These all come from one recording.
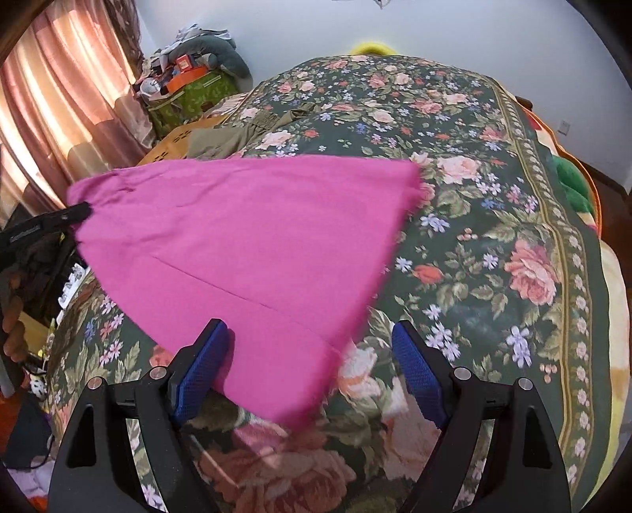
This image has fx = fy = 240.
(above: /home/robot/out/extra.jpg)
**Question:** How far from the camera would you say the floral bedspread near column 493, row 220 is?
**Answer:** 177 mm.

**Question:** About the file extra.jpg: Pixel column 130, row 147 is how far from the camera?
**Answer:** 1242 mm.

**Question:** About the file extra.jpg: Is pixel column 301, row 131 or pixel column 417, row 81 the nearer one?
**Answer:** Pixel column 301, row 131.

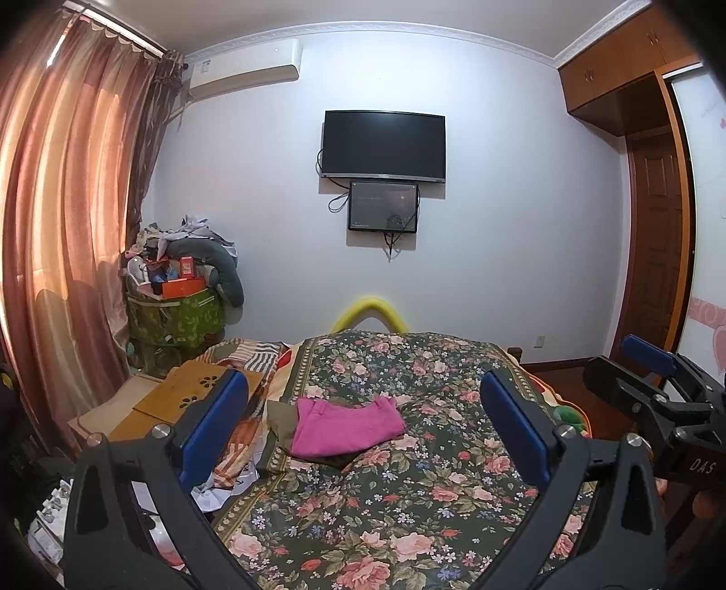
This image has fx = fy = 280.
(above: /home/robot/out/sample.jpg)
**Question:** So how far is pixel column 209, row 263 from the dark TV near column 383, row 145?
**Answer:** 1255 mm.

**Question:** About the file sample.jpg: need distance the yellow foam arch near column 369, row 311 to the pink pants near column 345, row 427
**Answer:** 1177 mm.

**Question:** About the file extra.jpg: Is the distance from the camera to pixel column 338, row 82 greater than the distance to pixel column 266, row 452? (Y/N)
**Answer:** Y.

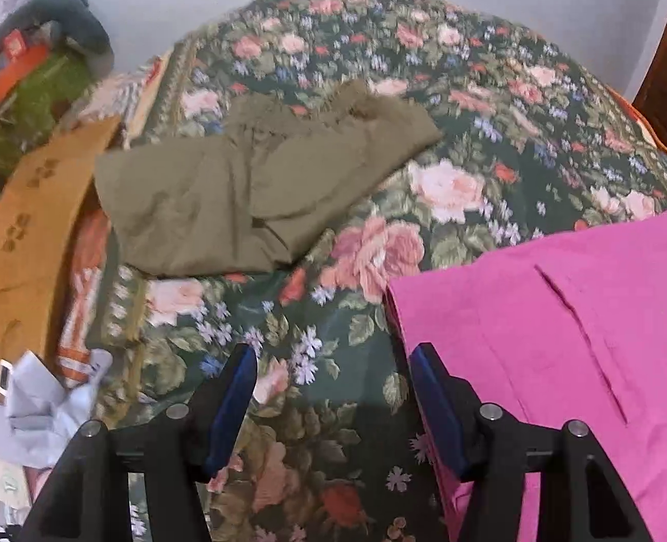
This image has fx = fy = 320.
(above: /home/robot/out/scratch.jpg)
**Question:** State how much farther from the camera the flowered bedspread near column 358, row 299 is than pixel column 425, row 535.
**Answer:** 66 mm.

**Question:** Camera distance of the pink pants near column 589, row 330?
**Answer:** 123 mm.

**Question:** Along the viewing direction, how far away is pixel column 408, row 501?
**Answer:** 106 mm.

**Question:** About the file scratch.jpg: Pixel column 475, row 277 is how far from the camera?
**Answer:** 149 mm.

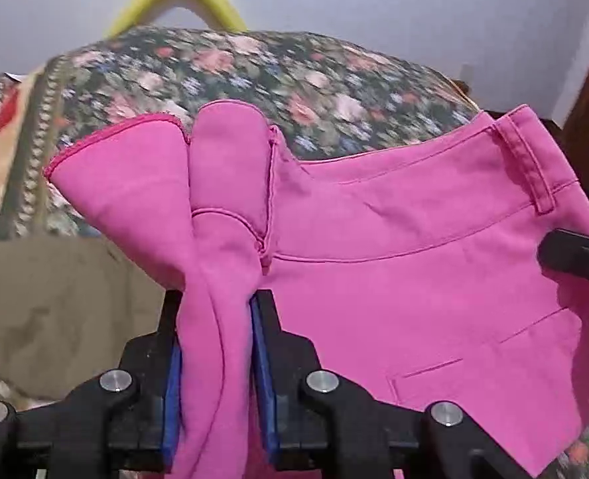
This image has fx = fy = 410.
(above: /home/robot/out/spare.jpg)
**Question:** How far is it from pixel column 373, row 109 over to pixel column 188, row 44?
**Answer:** 309 mm.

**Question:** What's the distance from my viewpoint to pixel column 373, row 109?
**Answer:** 594 mm.

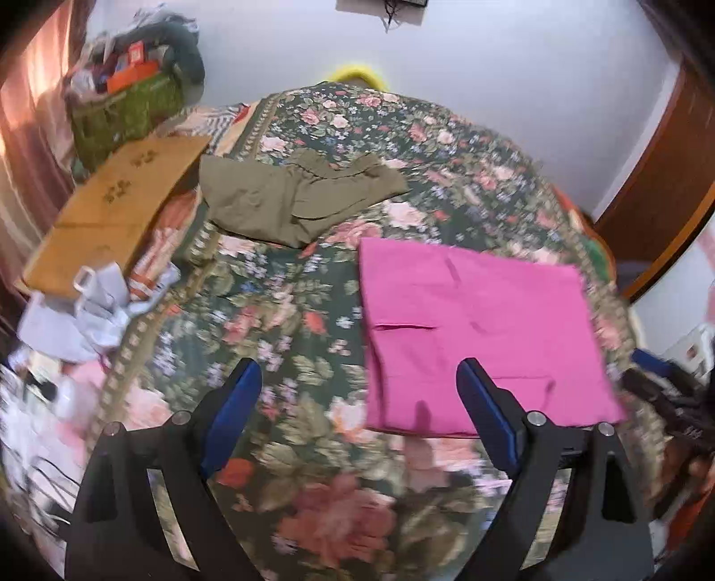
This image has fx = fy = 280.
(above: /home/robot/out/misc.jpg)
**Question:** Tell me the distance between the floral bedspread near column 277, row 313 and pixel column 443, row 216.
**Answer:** 254 mm.

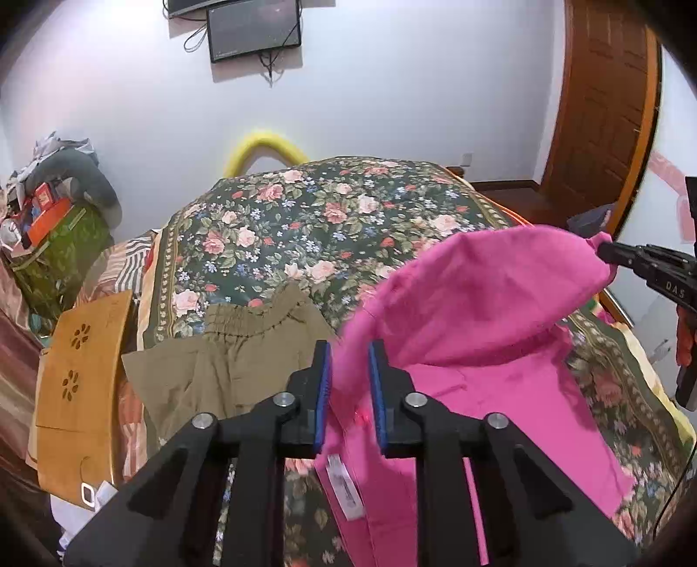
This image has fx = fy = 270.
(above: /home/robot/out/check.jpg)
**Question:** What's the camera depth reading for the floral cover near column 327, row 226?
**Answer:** 546 mm.

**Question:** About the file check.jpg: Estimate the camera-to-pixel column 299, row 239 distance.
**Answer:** 523 mm.

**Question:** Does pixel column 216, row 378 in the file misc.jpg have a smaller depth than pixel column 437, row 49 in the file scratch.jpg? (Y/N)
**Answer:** Y.

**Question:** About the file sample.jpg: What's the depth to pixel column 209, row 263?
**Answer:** 1511 mm.

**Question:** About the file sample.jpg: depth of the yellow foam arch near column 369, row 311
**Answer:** 1737 mm.

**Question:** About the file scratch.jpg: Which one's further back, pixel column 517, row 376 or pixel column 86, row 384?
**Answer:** Pixel column 86, row 384.

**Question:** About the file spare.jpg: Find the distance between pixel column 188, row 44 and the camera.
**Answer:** 580 mm.

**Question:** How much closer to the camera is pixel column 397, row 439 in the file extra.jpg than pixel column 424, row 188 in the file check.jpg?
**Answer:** 458 mm.

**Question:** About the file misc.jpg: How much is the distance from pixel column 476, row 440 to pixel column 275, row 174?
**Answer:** 463 mm.

